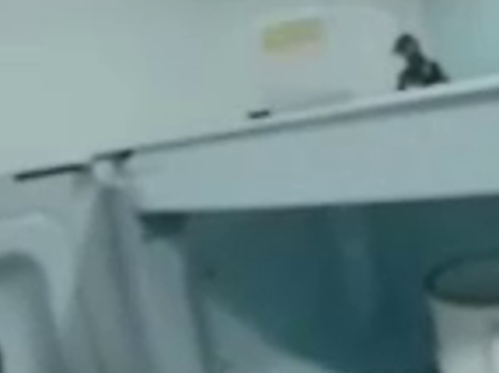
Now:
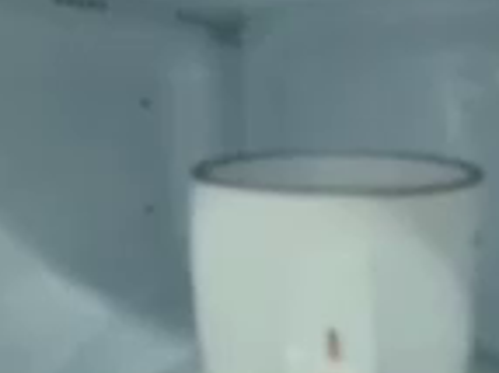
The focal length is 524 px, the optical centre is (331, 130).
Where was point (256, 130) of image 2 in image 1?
[395, 228]
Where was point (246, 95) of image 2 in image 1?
[383, 204]
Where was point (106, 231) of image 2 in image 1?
[313, 322]
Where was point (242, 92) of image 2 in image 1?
[380, 202]
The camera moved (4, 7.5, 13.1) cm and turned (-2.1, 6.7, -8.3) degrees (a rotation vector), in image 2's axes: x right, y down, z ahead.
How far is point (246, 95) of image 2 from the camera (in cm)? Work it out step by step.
In image 1: (383, 204)
Lens distortion: small
With the camera's turn undone = (383, 204) rotated by (2.1, -6.7, 8.3) degrees = (312, 187)
Parallax in y = 187 − 95 = 92 px
Pixels from centre = 187 − 130 = 57 px
Depth = (focal length × move down − pixels from centre × move ahead) ÷ parallax = (524 × 7.5 − 57 × 13.1) ÷ 92 = (3930 − 746.7) ÷ 92 = 3183.3 ÷ 92 = 34.6 cm
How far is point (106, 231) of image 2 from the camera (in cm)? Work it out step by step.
In image 1: (313, 322)
Lens distortion: too large to triangulate
Depth ≈ 26.8 cm
